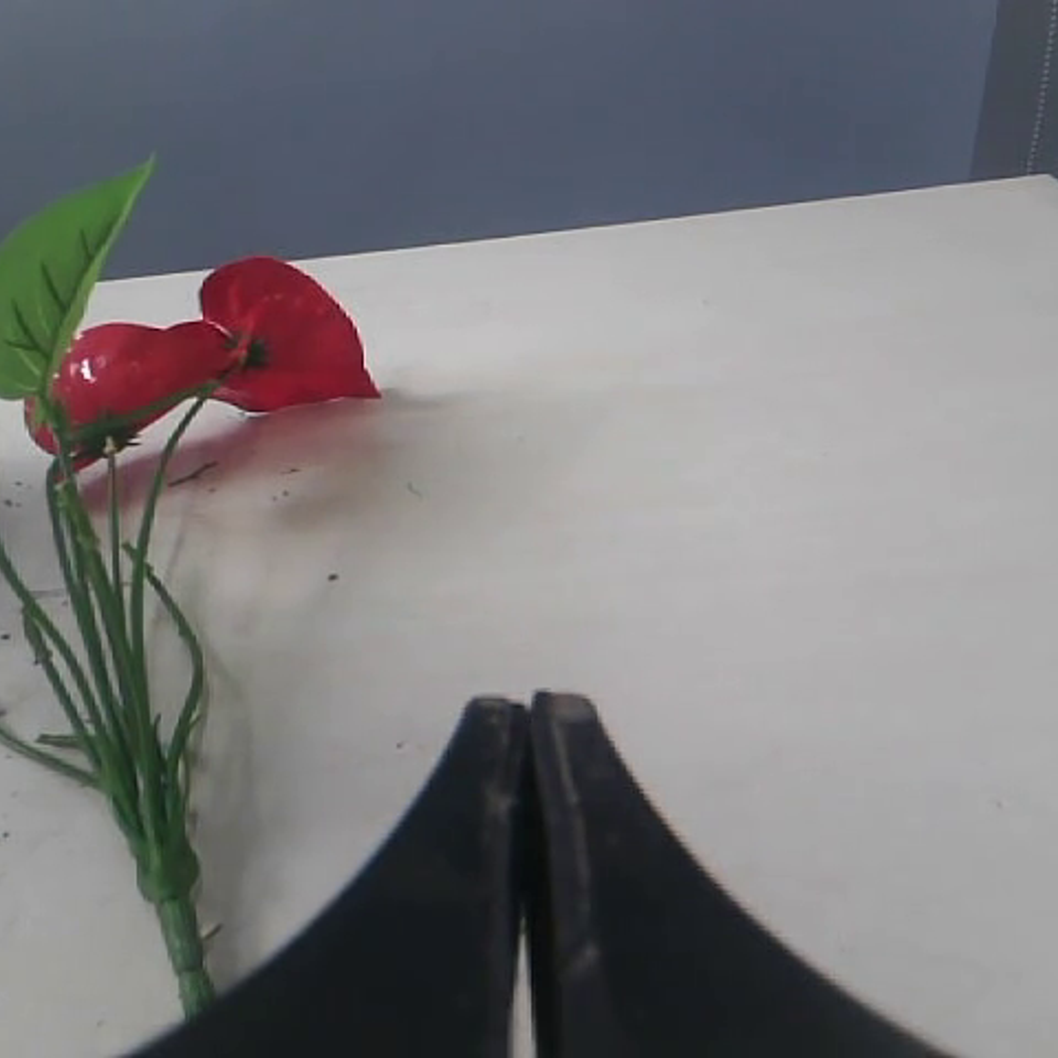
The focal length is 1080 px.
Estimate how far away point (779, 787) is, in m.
0.323
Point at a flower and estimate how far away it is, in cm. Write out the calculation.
Pixel: (296, 340)
Opposite edges: (275, 258), (298, 404)
Span in pixels = √((298 - 275)² + (404 - 258)²) = 148 px
Real span ≈ 6.9 cm
Distance from the camera = focal length · real span / span in pixels = 1080 · 6.9 / 148 = 50.4 cm
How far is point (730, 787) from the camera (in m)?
0.324
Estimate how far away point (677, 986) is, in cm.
6.6
